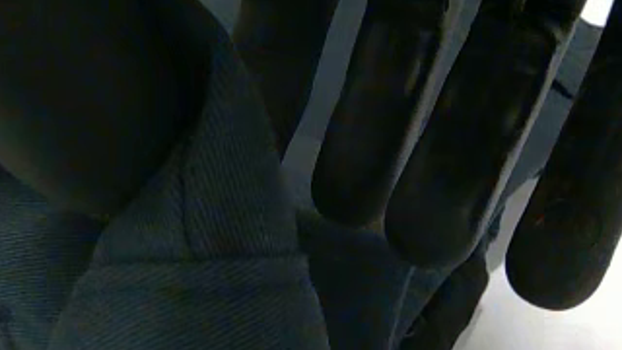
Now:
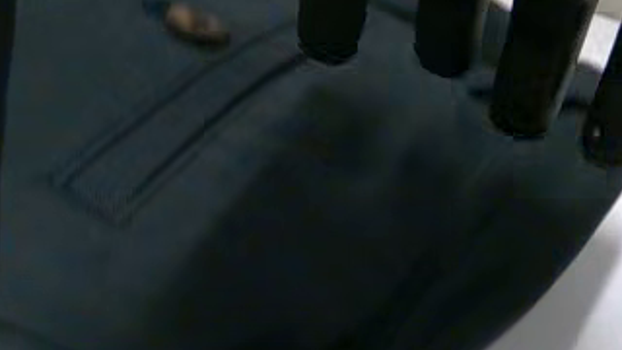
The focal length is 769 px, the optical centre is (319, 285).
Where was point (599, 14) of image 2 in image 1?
out of view
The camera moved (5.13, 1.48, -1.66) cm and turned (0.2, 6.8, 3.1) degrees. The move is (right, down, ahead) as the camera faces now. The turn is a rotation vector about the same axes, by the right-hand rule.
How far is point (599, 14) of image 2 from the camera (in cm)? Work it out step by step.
Match in image 1: out of view, so can't triangulate
Depth by eye ≈ 61.9 cm
